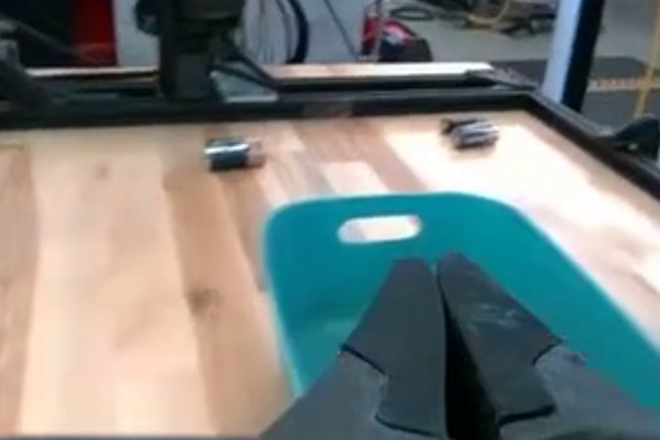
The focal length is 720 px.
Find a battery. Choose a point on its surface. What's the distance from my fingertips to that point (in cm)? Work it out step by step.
Where the fingertips would meet: pixel (416, 291), depth ≈ 10.9 cm
Battery: pixel (232, 152), depth ≈ 60.4 cm
Forward = object depth - fingertip depth = 60.4 - 10.9 = 49.5 cm
Right of the fingertips ≈ -10.6 cm
Down from the fingertips ≈ -3.2 cm
Distance = sqrt(forward^2 + right^2 + down^2) = sqrt(49.5^2 + (-10.6)^2 + (-3.2)^2) = 50.7 cm
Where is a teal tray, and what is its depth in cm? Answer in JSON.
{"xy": [325, 267], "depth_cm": 40.0}
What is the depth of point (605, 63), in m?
3.93
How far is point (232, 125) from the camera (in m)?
0.69
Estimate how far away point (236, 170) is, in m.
0.61
